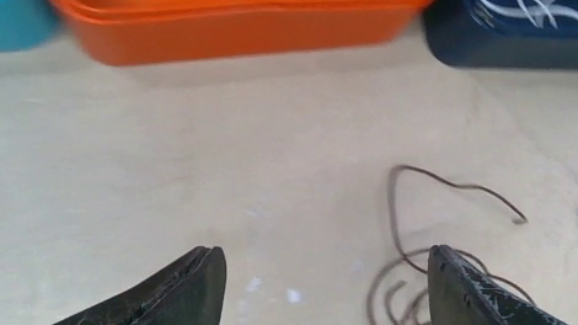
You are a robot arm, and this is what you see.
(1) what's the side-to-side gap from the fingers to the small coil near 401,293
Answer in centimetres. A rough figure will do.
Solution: Best guess: 4 centimetres to the right.
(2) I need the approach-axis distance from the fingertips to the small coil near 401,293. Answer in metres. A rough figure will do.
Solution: Approximately 0.07 metres.
